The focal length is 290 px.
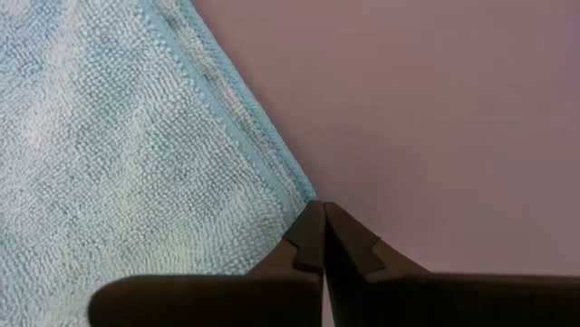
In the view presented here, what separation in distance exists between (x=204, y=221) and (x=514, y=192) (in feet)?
0.417

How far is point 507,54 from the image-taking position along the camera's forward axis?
119 millimetres

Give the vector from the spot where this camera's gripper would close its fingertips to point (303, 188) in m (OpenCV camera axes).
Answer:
(-0.006, -0.009, 0.007)

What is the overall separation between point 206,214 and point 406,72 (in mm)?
100

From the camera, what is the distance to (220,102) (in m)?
0.119

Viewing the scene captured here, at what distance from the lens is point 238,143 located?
116mm

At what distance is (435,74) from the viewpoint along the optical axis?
0.120 m

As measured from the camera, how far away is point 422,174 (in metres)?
0.121

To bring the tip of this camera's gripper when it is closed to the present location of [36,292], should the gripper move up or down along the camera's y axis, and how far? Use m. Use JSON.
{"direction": "down", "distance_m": 0.034}

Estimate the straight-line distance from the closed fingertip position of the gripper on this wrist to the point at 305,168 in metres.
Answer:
0.021

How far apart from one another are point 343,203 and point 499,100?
0.076 metres

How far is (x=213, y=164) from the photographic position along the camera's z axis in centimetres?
11.7

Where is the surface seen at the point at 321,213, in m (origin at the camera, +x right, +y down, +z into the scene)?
(0.009, 0.015, 0.093)

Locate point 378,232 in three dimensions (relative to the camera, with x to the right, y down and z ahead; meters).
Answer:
(0.036, 0.027, 0.121)

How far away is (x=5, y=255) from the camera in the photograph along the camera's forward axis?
0.400 feet

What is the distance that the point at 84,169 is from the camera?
0.121m

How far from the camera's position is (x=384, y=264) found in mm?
62

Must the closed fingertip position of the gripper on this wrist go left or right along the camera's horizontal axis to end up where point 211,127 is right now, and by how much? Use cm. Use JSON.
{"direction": "left", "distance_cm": 4.2}

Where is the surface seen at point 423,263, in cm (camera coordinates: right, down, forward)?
(5.5, 4.1, 12.1)

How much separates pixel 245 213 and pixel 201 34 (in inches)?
2.92

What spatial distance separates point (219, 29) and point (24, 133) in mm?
91

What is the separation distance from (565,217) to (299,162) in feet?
0.363
